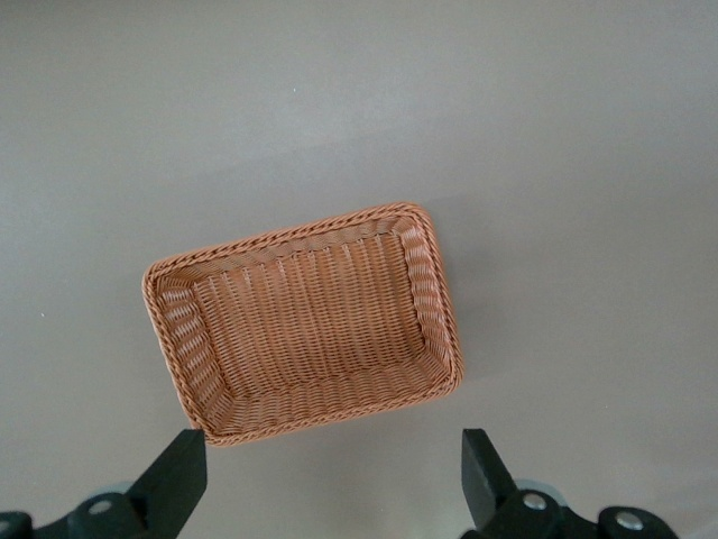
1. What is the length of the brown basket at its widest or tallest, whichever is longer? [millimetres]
343 mm
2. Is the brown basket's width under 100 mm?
Nope
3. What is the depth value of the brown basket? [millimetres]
571 mm
